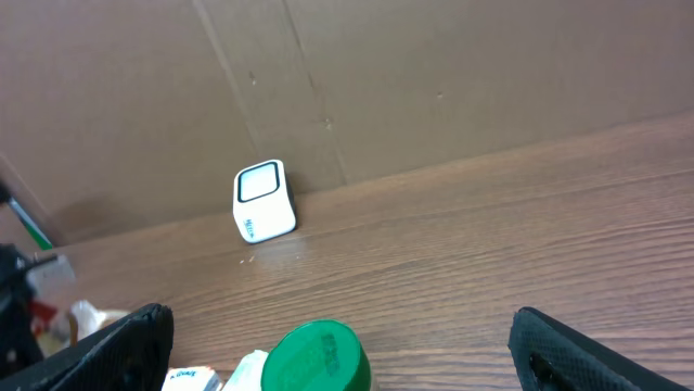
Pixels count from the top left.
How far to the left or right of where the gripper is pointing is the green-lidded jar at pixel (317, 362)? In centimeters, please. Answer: 1.7 to the left
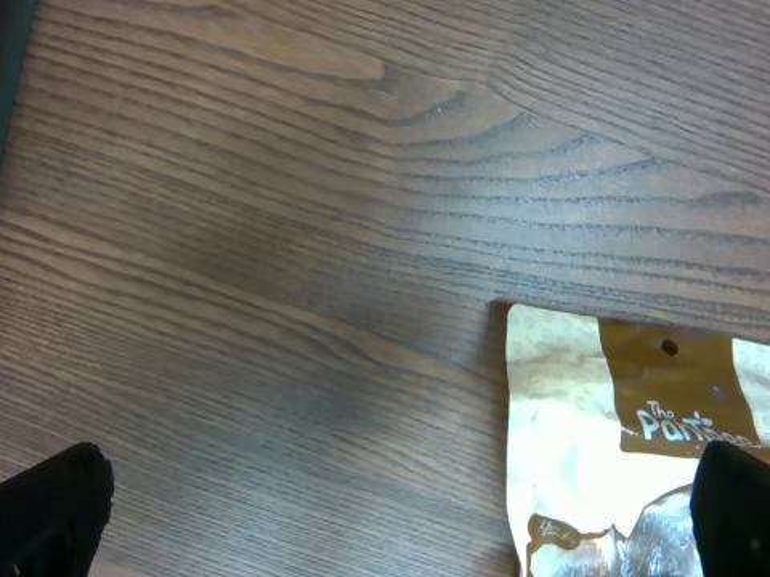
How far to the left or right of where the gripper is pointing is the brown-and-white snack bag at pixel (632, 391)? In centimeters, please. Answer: 11.4 to the right
